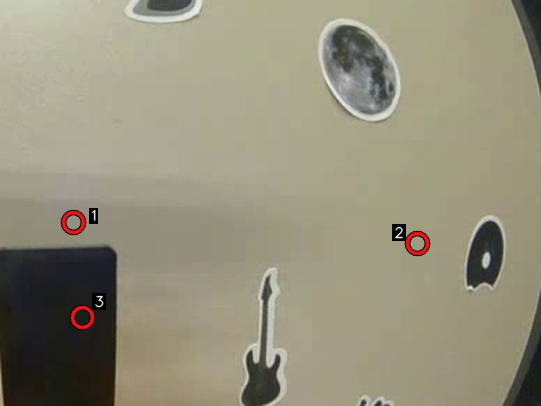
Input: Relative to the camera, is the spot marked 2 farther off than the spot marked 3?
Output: Yes.
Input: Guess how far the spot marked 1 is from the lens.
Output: Approx. 139 millimetres.
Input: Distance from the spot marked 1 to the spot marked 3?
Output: Approx. 50 millimetres.
